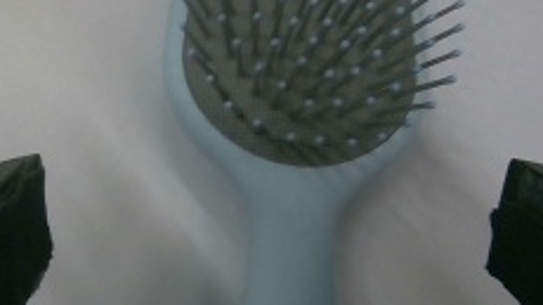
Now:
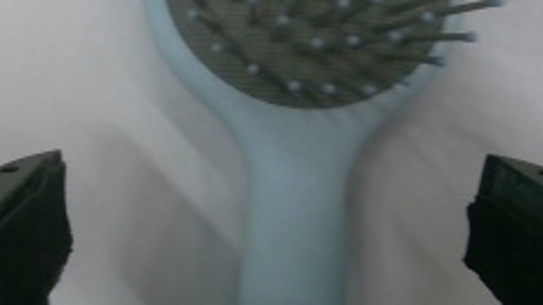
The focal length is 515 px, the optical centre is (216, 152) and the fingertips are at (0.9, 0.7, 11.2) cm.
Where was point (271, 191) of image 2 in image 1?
[270, 237]
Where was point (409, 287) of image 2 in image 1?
out of view
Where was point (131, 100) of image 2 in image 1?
[146, 161]
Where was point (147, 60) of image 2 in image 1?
[164, 128]
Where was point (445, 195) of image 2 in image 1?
[423, 253]
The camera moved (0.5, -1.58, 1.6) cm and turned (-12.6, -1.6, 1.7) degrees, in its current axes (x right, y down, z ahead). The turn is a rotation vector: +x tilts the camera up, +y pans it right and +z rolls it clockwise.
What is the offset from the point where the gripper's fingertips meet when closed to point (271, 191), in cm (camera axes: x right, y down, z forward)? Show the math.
Match in image 1: (270, 237)
Lens distortion: small
Corrected for the turn = (270, 237) rotated by (12.6, 1.6, -1.7) degrees = (285, 121)
Parallax in y = 121 - 191 = -70 px
Pixels from centre = 121 - 152 = -31 px
Depth = (focal length · move down - pixels from centre · move ahead) / parallax = (515 · (-1.58) - (-31) · 1.6) / (-70) = (-813.7 - (-49.6)) / (-70) = -764.1 / (-70) = 10.9 cm
Right of the camera = (x - centre x) · depth / focal length = (271 - 216) · 10.9 / 515 = 1.2 cm
Down from the camera = (y - centre y) · depth / focal length = (191 - 152) · 10.9 / 515 = 0.8 cm
Offset = (right, down, depth) - fingertips = (1.2, 0.8, 10.9) - (0.9, 0.7, 11.2) = (0.3, 0.1, -0.3) cm
Would closing now pinch that exact spot? yes
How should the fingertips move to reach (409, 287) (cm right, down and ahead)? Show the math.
Match in image 1: out of view, so can't triangulate
Estimated depth ≈ 12.5 cm
Right of the camera = (x - centre x) · depth / focal length = (409 - 216) · 12.5 / 515 = 4.7 cm
Down from the camera = (y - centre y) · depth / focal length = (287 - 152) · 12.5 / 515 = 3.3 cm
Offset = (right, down, depth) - fingertips = (4.7, 3.3, 12.5) - (0.9, 0.7, 11.2) = (3.8, 2.6, 1.3) cm
Would closing now pinch that exact spot? no
